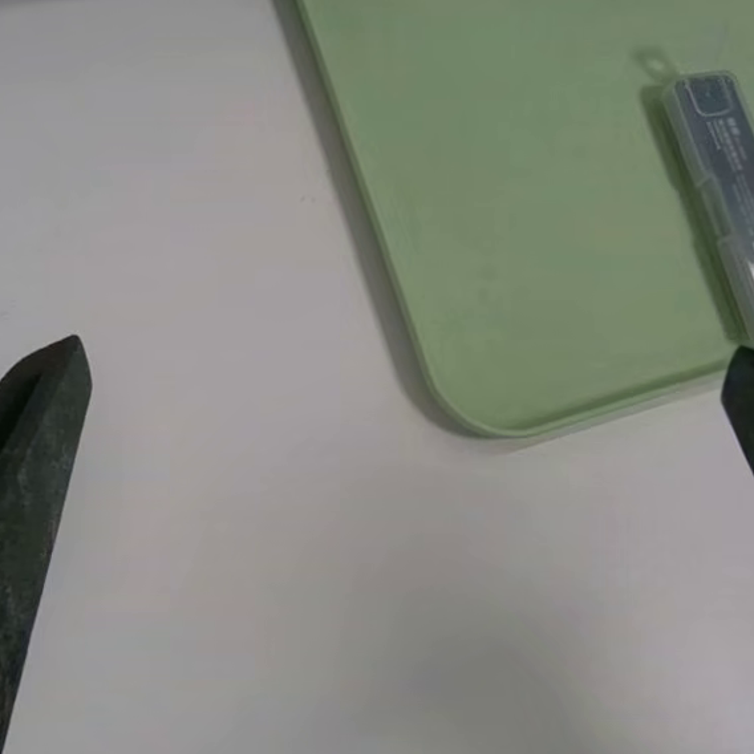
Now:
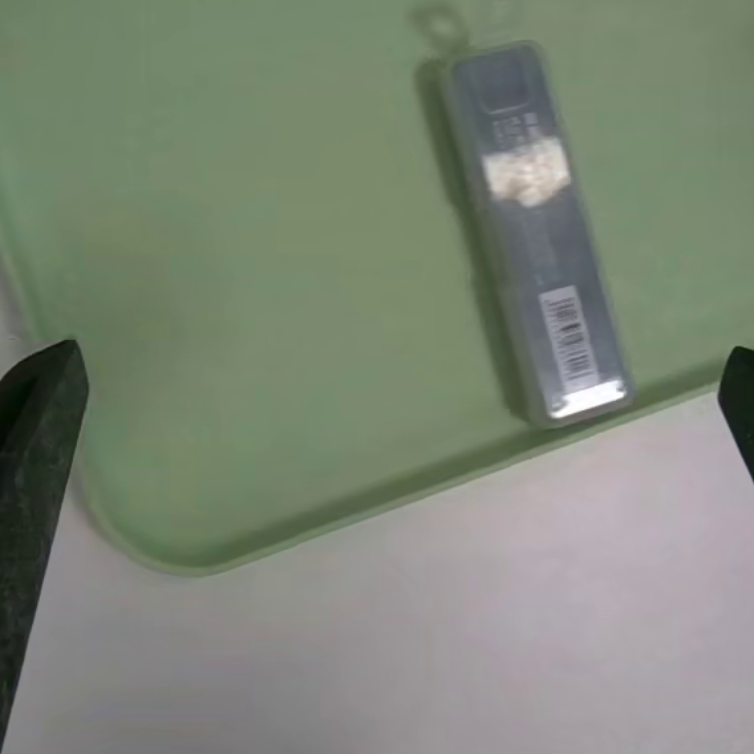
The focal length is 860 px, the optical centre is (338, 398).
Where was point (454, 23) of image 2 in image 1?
[664, 62]
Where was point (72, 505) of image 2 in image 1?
[400, 385]
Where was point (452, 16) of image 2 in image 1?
[662, 58]
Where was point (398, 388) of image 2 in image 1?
[646, 314]
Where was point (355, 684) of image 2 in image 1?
[628, 556]
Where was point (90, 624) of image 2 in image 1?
[414, 486]
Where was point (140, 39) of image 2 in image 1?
[448, 55]
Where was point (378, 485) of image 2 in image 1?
[637, 387]
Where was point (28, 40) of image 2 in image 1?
[371, 48]
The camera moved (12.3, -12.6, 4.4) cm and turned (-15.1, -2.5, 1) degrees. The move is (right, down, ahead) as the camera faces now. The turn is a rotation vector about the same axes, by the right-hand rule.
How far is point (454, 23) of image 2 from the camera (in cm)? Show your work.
In image 1: (664, 62)
Lens distortion: small
Corrected for the turn = (664, 62) rotated by (15.1, 2.5, -1) degrees = (755, -255)
Parallax in x = 755 − 454 = 301 px
Pixels from centre = 755 − 338 = 417 px
Depth = (focal length × move right − pixels from centre × move ahead) / parallax = (860 × 12.3 − 417 × 4.4) / 301 = (10578 − 1834.8) / 301 = 8743.2 / 301 = 29.0 cm
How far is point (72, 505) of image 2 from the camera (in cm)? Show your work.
In image 1: (400, 385)
Lens distortion: small
Corrected for the turn = (400, 385) rotated by (15.1, 2.5, -1) degrees = (439, 150)
Parallax in x = 439 − 72 = 367 px
Pixels from centre = 439 − 338 = 101 px
Depth = (focal length × move right − pixels from centre × move ahead) / parallax = (860 × 12.3 − 101 × 4.4) / 367 = (10578 − 444.4) / 367 = 10133.6 / 367 = 27.6 cm
